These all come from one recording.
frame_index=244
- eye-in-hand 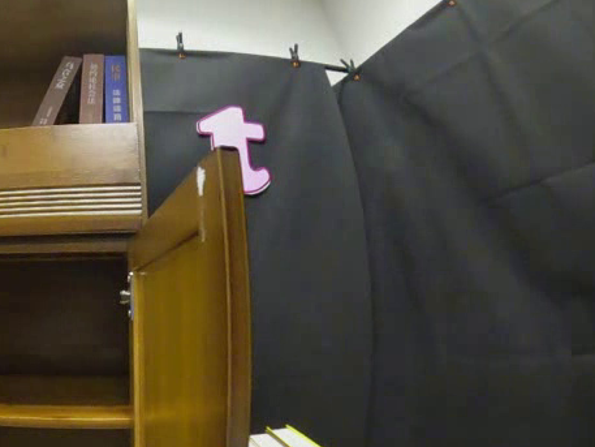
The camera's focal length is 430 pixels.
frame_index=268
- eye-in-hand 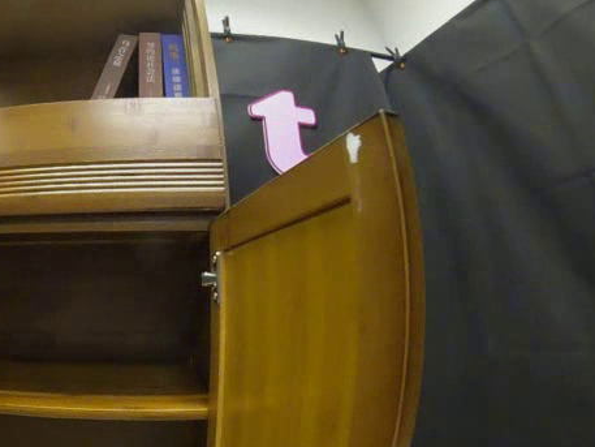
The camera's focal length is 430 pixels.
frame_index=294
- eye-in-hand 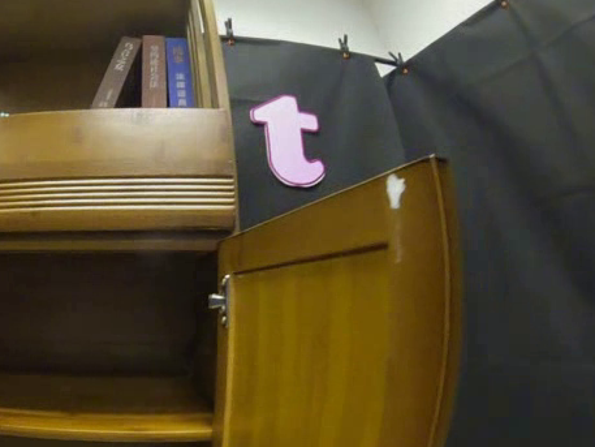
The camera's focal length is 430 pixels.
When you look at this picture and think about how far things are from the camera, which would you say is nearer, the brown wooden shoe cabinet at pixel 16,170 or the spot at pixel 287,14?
the brown wooden shoe cabinet at pixel 16,170
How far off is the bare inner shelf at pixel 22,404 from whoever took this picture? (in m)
around 0.39 m
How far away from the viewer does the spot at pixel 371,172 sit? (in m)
around 1.25 m
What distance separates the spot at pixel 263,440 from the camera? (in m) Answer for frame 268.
around 0.28 m
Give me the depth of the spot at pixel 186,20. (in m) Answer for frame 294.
around 0.80 m
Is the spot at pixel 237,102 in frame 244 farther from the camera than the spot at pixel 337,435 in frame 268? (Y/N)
Y
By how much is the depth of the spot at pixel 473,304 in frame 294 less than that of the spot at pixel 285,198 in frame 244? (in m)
0.16 m
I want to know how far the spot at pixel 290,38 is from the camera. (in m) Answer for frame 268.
around 1.38 m
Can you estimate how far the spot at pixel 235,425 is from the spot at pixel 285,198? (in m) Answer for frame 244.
around 1.06 m
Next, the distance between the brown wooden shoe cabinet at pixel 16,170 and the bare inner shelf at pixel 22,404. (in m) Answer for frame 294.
around 0.34 m
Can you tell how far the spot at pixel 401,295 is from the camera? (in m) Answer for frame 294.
around 0.18 m
